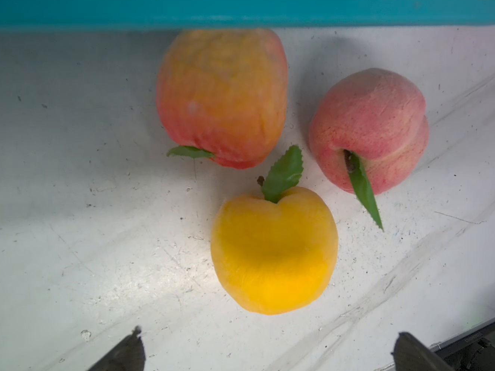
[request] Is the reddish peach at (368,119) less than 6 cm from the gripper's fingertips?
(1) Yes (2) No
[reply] (2)
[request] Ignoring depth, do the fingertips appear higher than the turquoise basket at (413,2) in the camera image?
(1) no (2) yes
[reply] (1)
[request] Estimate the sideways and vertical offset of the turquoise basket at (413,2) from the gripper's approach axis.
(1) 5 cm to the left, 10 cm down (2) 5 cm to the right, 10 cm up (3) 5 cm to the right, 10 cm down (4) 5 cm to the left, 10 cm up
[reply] (2)
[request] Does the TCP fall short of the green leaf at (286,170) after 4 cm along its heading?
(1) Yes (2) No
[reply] (1)
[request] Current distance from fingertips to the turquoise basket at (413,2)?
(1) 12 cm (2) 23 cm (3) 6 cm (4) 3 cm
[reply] (1)
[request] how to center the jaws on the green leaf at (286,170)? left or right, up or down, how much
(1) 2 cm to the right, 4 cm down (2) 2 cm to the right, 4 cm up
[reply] (2)
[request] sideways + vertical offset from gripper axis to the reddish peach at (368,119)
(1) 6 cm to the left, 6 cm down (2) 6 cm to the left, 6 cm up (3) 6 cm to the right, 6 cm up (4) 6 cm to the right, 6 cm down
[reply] (3)
